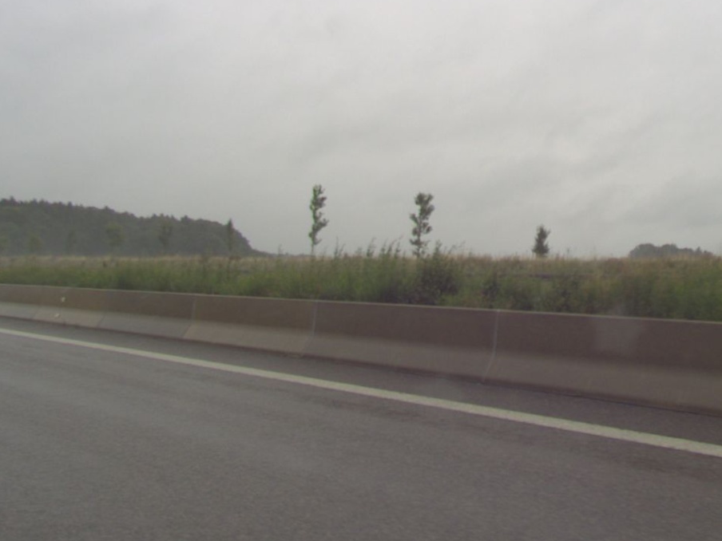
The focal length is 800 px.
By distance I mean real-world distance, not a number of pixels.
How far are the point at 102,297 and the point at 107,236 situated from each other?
206 feet

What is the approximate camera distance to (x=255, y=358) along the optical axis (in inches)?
480

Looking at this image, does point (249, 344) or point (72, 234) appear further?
point (72, 234)

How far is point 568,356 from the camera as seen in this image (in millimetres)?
8107

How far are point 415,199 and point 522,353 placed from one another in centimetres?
3851

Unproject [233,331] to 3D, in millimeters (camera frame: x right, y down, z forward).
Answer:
(-1935, 931, 13231)

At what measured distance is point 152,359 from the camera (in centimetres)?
1244

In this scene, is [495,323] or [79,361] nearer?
[495,323]

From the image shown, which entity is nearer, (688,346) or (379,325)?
(688,346)

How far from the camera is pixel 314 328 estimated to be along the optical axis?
11.6 meters

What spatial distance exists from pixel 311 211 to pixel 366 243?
4282cm

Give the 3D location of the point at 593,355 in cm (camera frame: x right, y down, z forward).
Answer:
(234, 84, 782)

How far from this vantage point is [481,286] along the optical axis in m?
10.6

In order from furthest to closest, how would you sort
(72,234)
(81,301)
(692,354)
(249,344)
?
1. (72,234)
2. (81,301)
3. (249,344)
4. (692,354)

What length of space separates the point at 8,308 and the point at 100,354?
9.17 m

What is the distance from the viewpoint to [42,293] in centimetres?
1975

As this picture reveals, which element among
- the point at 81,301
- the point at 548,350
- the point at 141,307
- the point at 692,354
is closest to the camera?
the point at 692,354

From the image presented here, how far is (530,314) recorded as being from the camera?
9591 mm

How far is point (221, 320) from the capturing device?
537 inches

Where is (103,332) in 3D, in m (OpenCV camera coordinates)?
(-4.83, 1.15, 16.63)

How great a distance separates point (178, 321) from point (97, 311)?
10.9 ft

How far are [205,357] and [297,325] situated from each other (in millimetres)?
1516

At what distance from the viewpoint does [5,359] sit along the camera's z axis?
1328cm
